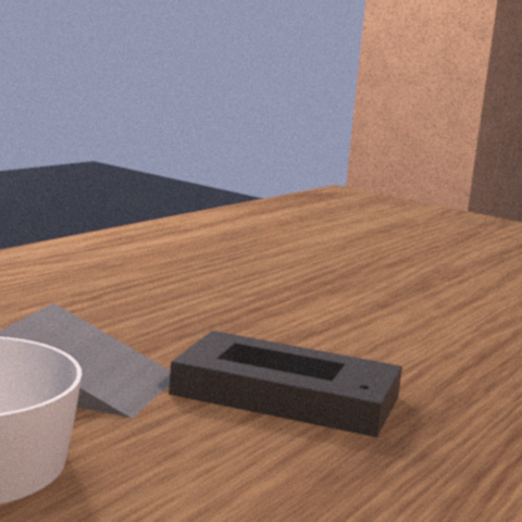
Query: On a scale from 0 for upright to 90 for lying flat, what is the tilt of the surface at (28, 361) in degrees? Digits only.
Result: 6
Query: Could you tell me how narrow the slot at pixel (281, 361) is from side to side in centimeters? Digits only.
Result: 3
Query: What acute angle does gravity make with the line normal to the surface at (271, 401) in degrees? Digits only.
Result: 90
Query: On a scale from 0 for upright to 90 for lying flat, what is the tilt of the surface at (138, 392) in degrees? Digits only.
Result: 69
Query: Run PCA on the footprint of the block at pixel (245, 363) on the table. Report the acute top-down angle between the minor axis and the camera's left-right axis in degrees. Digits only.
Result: 72
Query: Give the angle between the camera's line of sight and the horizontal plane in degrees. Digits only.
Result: 15
